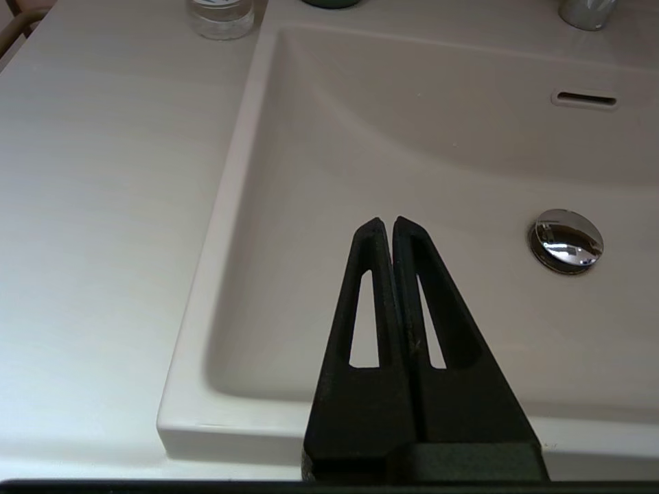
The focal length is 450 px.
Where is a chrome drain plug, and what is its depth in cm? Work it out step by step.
Position in the image: (566, 244)
Edges: (535, 221), (595, 262)
Size in pixels = √((595 − 535)² + (262 − 221)²) = 73 px
True size ≈ 6.7 cm
Distance = focal length × true size ÷ size in pixels = 450 × 6.7 ÷ 73 = 41.3 cm
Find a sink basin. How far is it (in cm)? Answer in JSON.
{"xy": [466, 125], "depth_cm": 44.0}
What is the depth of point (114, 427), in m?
0.267
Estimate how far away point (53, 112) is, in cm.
38.3
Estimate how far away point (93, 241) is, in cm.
33.1
